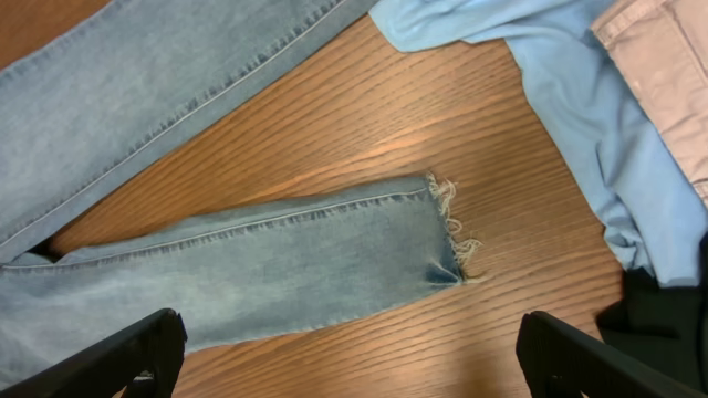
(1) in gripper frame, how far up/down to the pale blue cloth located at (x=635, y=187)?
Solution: 4.1 cm down.
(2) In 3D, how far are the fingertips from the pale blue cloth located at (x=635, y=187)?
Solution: 30.3 cm.
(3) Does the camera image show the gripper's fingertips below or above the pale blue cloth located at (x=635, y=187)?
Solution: Below.
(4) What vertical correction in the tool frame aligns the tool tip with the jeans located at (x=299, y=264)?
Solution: 16.6 cm down.
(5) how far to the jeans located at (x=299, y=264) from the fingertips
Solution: 31.8 cm.
